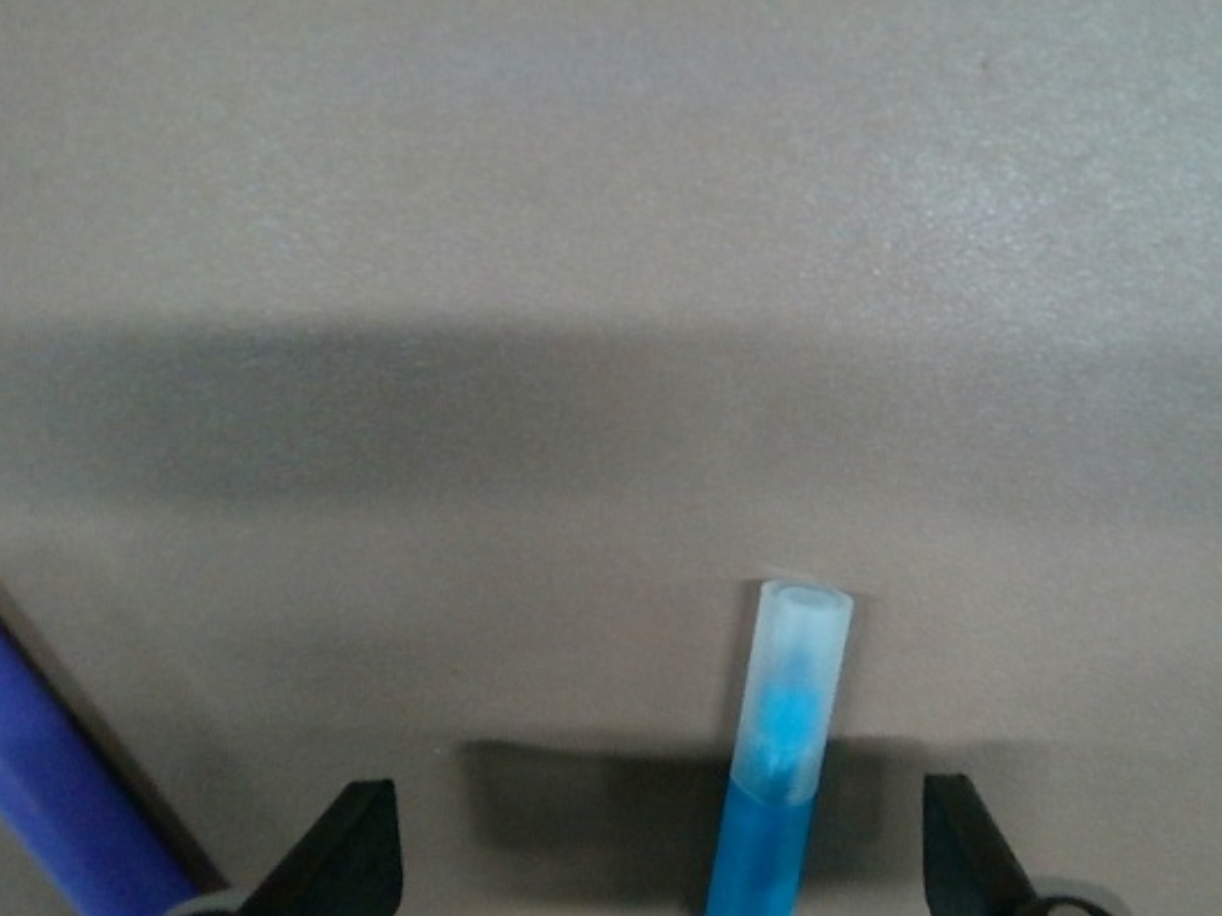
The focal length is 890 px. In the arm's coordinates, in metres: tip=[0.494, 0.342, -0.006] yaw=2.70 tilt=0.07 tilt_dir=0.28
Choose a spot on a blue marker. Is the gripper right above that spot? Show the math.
Blue marker: at (776, 831)
Spot straight below the gripper: (662, 792)
Gap right in the image ≈ 0.021 m
Gap up in the image ≈ 0.000 m
Image right, in the arm's axes = (cos(yaw), sin(yaw)) = (cos(2.70), sin(2.70)) = (-0.904, 0.427)
Image up, in the arm's axes = (-sin(yaw), cos(yaw)) = (-0.427, -0.904)
Move = gap right · image right + gap up · image up = 0.021 · (-0.904, 0.427) + 0.000 · (-0.427, -0.904) = (-0.019, 0.009) m
Goal = tip + move = (0.494, 0.342) + (-0.019, 0.009) = (0.475, 0.351) m
Length of the move = √((-0.019)² + 0.009²) = 0.021 m
Lined up (within 0.02 m)? 0.021 ≥ 0.02, so no
